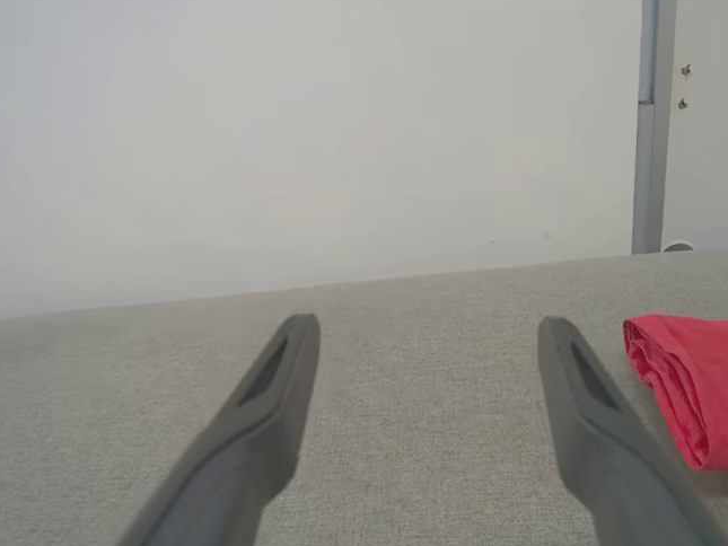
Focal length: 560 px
depth at the surface at (329,196) (cm): 64.6
camera depth of the surface at (82,87) (cm): 60.4
distance between the surface at (350,59) and the surface at (590,288) (cm): 34.4
dist the surface at (66,394) to the surface at (654,325) (cm): 39.1
sensor-to-surface at (590,288) distance (cm): 41.0
